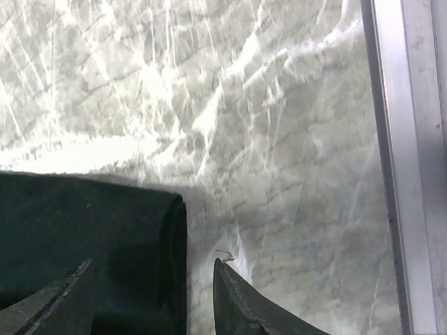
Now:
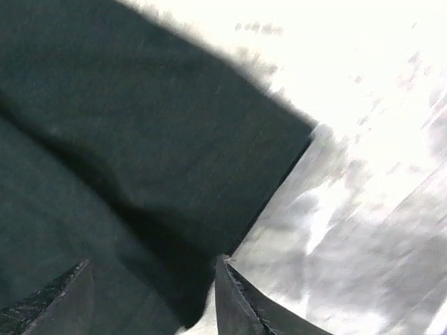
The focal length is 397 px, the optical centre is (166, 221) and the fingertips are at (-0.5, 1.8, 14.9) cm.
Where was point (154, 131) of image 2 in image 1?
[64, 257]
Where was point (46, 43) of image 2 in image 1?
out of view
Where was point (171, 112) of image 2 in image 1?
[68, 237]
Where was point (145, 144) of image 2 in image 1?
[63, 270]
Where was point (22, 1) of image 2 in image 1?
out of view
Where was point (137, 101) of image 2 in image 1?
[44, 240]
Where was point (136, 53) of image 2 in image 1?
[24, 208]
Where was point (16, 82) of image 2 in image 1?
out of view
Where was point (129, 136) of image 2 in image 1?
[50, 269]
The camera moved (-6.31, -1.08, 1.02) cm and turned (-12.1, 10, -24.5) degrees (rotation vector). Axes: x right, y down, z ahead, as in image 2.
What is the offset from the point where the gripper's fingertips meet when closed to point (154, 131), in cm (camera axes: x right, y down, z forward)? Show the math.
Match in image 1: (64, 257)
Lens distortion: small
Without the rotation = (64, 257) rotated by (12.1, -10, 24.5) degrees = (-2, 110)
Disparity in x = -2 - 154 = -156 px
Pixels from centre = -2 - 166 = -168 px
Depth = (focal length × move right - pixels from centre × move ahead) / disparity = (397 × (-6.31) - (-168) × 1.02) / (-156) = (-2505.07 - (-171.36)) / (-156) = -2333.71 / (-156) = 15.0 cm
Right of the camera = (x - centre x) × depth / focal length = (154 - 166) × 15.0 / 397 = -0.5 cm
Down from the camera = (y - centre y) × depth / focal length = (131 - 221) × 15.0 / 397 = -3.4 cm
From the fingertips = (right, down, depth) - fingertips = (-0.5, -3.4, 15.0) - (-0.5, 1.8, 14.9) = (0.0, -5.2, 0.1) cm
Between the fingers? no
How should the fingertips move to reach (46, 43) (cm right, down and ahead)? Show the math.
Match in image 1: out of view, so can't triangulate
Depth by eye ≈ 14.9 cm
Right of the camera ≈ -4.6 cm
Down from the camera ≈ -6.8 cm
From the fingertips = (right, down, depth) - fingertips = (-4.6, -6.8, 14.9) - (-0.5, 1.8, 14.9) = (-4.1, -8.6, 0.0) cm
Between the fingers? no
